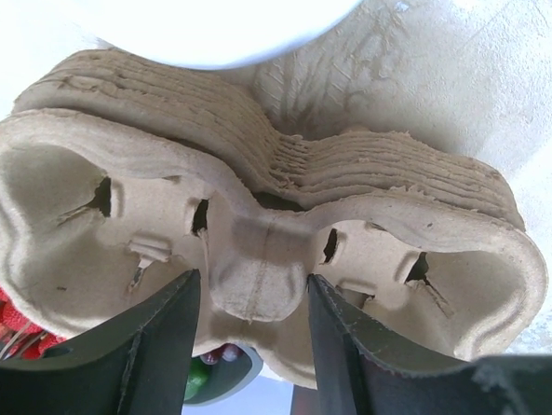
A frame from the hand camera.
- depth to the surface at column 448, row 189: 13 centimeters
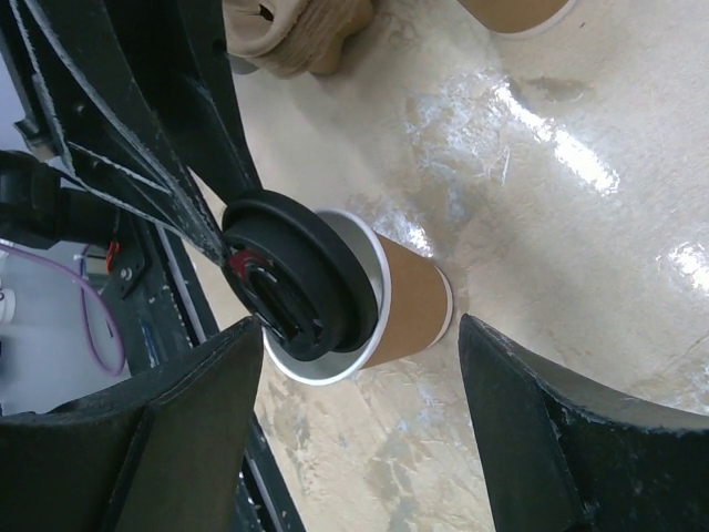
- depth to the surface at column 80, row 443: 5 centimeters
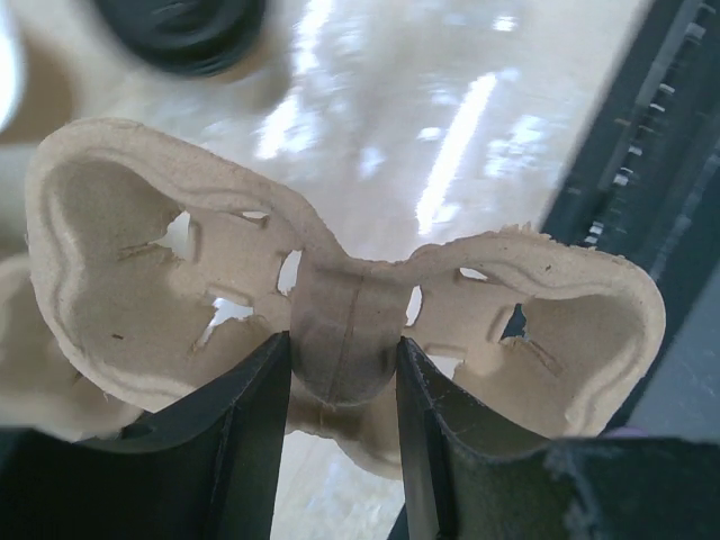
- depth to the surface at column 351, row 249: 33 centimeters
